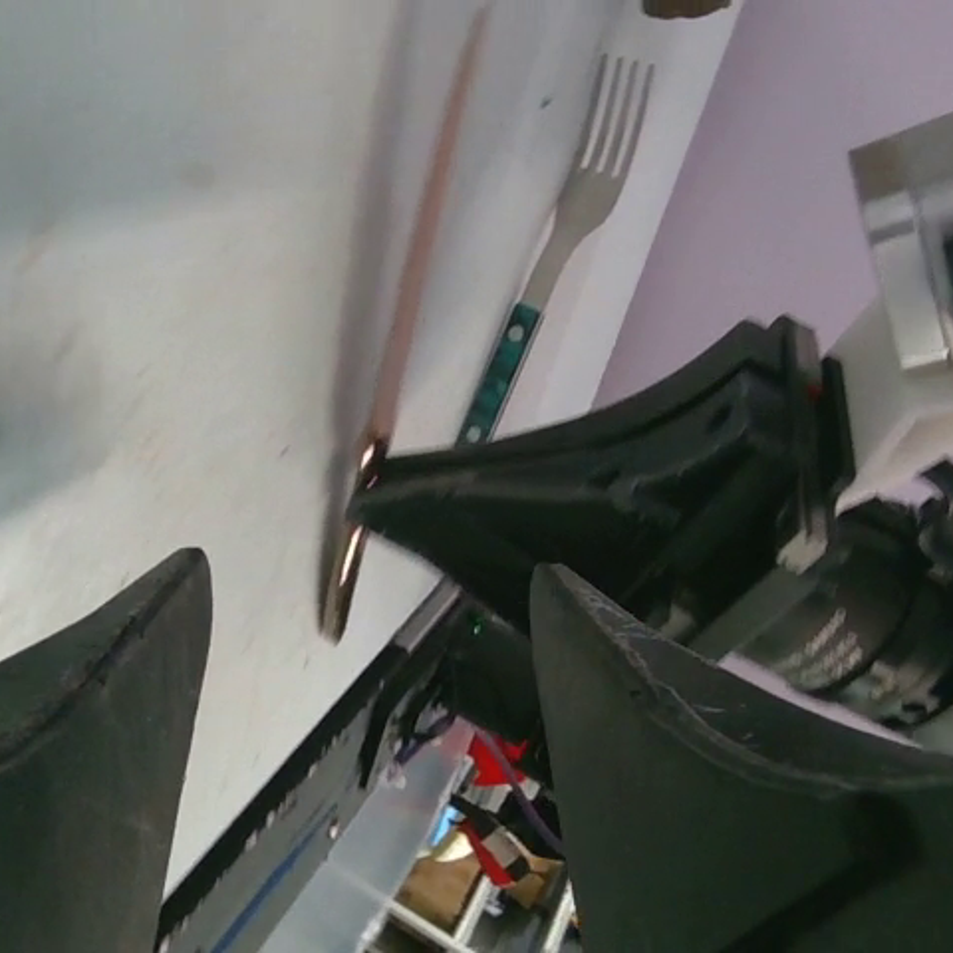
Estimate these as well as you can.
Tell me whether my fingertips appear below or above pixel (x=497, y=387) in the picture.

below

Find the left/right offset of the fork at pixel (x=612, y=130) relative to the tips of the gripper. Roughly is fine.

right: 10 cm

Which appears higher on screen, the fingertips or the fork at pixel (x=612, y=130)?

the fork at pixel (x=612, y=130)

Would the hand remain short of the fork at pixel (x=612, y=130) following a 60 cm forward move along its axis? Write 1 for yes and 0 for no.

0

